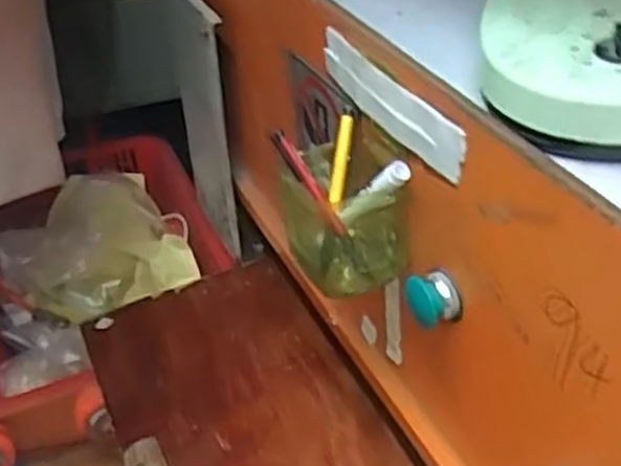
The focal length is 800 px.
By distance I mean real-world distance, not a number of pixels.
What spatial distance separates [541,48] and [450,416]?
0.307 meters

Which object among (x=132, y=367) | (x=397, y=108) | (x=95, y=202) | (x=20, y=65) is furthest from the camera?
(x=95, y=202)

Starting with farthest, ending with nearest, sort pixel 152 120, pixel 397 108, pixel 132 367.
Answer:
1. pixel 152 120
2. pixel 132 367
3. pixel 397 108

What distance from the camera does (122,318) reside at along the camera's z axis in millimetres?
942

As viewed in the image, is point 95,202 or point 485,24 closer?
point 485,24

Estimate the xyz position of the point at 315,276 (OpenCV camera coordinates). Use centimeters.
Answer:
(0.5, 3.3, 62.0)

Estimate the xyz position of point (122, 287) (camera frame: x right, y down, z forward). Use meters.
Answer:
(-0.278, 0.079, 1.203)

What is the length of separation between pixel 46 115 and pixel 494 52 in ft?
1.614

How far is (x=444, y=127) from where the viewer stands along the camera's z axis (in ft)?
1.638

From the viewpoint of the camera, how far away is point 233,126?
97.9cm

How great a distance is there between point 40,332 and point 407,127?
2.486 feet

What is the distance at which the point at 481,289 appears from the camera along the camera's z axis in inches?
20.41

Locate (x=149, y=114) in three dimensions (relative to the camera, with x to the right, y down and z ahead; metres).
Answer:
(-0.322, -0.239, 1.605)

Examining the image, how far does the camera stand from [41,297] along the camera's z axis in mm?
1185

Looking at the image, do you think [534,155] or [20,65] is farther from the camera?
[20,65]

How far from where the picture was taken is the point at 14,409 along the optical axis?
2.925ft

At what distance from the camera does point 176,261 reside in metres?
1.129

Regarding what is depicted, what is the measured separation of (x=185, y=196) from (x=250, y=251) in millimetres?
348

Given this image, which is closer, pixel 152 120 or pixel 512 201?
pixel 512 201

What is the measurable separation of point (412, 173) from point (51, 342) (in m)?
0.702

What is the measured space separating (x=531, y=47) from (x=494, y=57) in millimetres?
22

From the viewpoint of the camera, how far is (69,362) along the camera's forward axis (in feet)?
3.336

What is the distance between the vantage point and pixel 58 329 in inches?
43.80
